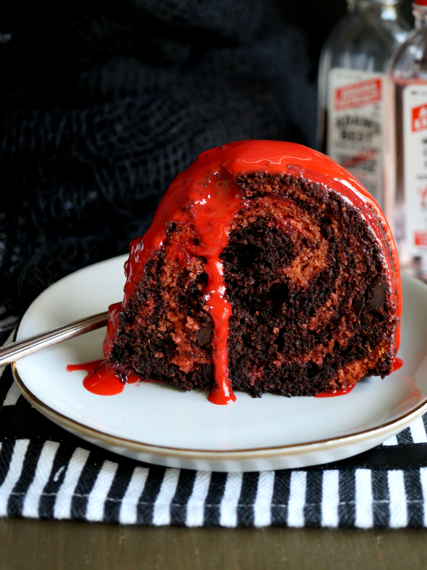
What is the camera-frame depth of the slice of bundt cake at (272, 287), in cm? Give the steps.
Edges: (112, 305), (401, 305)
Actual size across the view ~ 9.5 cm
Size in pixels = 401 - 112 = 289 px
Focal length ~ 1630 px
Distance = focal length * actual size / size in pixels = 1630 * 9.5 / 289 = 53.6 cm
